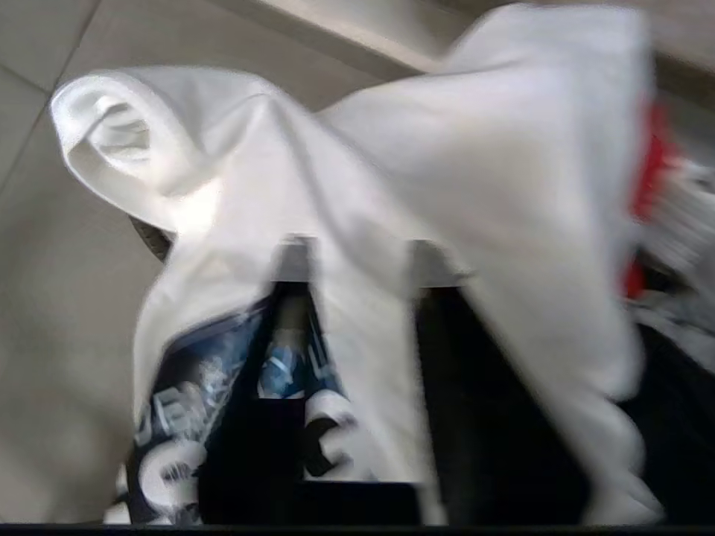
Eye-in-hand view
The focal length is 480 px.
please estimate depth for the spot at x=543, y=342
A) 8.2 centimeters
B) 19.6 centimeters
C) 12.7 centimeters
B
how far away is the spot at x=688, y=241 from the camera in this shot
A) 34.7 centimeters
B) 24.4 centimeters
B
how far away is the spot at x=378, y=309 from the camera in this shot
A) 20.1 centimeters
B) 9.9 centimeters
A
